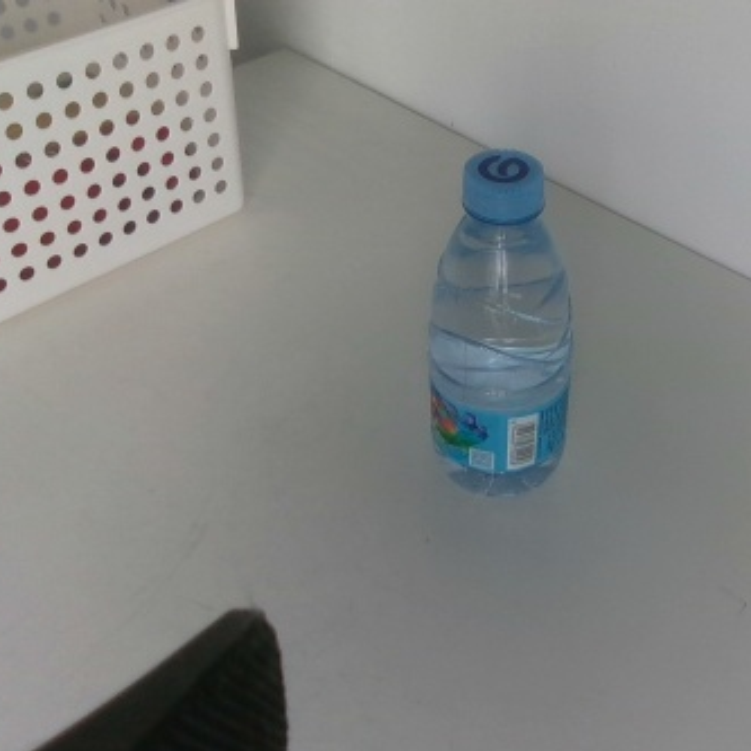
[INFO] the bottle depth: 0.422 meters.
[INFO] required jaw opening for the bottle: 0.059 meters.
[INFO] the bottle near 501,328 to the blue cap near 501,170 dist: 0.064 meters.
